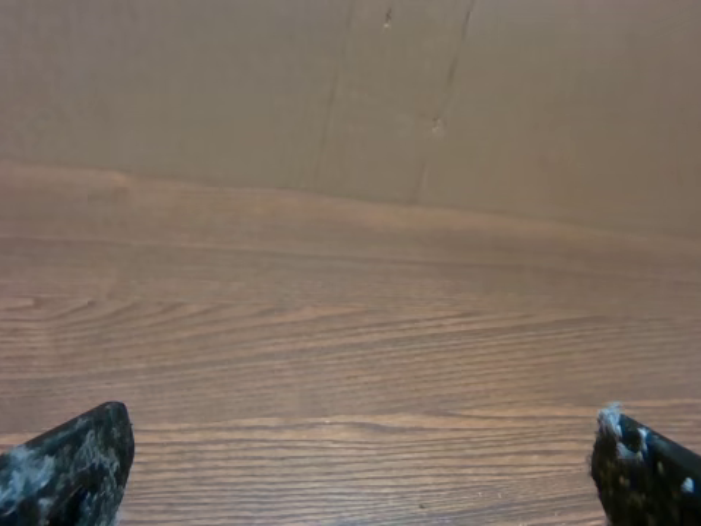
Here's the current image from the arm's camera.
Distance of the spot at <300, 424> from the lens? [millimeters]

305

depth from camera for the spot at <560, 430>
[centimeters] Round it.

35

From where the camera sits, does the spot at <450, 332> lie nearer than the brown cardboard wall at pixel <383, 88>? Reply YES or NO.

YES.

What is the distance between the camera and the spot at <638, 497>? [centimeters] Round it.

8

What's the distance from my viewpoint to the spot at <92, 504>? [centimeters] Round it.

8

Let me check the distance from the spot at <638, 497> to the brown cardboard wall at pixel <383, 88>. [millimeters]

572

